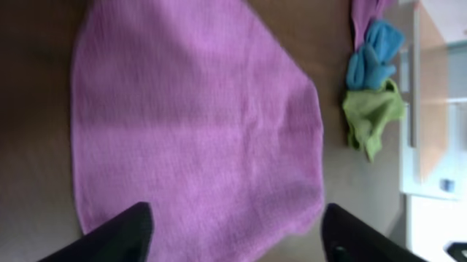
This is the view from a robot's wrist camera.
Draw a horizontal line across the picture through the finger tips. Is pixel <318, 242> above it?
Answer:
no
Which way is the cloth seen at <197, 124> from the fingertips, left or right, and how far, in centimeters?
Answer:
left: 3.2 centimetres
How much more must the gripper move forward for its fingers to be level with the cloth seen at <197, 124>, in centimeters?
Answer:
11.6 centimetres
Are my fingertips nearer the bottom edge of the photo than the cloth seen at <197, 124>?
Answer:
yes
